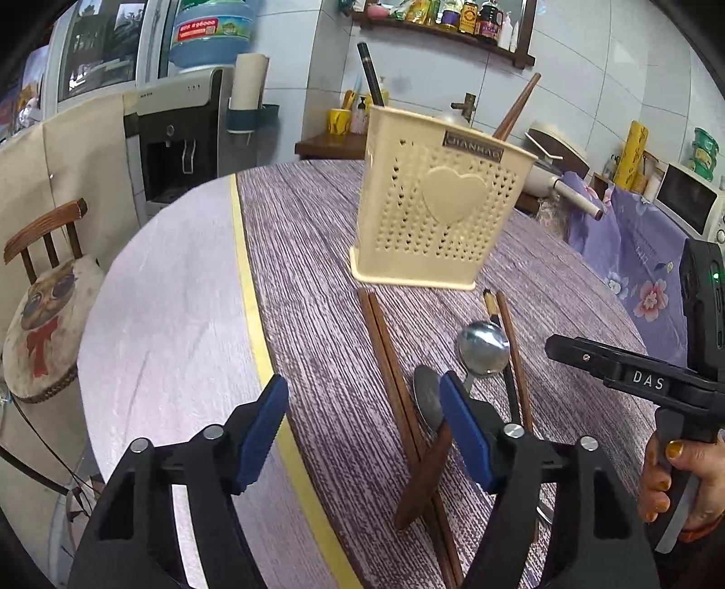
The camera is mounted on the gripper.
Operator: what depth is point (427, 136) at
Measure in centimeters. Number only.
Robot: 16.4
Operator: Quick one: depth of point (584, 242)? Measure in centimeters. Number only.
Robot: 63.8
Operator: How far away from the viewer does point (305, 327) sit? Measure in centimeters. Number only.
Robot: 20.3
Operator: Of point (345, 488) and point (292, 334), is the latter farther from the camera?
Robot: yes
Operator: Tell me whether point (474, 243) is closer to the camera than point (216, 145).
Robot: yes
